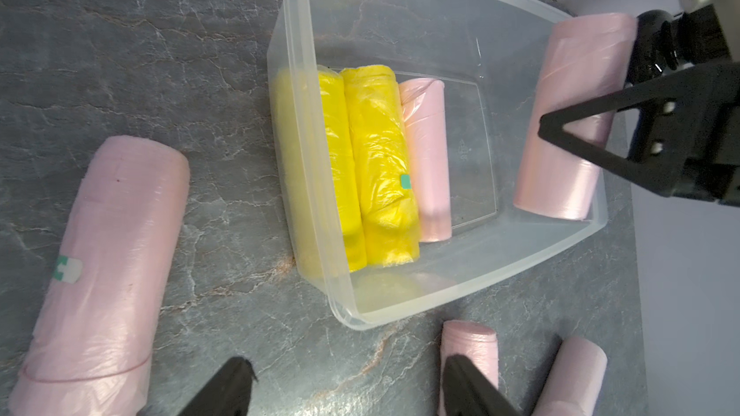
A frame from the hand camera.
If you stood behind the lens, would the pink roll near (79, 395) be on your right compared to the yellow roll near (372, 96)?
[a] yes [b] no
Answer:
b
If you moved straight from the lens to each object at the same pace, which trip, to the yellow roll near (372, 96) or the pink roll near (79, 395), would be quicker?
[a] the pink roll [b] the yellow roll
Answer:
a
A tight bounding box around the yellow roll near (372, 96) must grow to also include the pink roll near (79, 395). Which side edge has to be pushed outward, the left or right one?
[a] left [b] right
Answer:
a
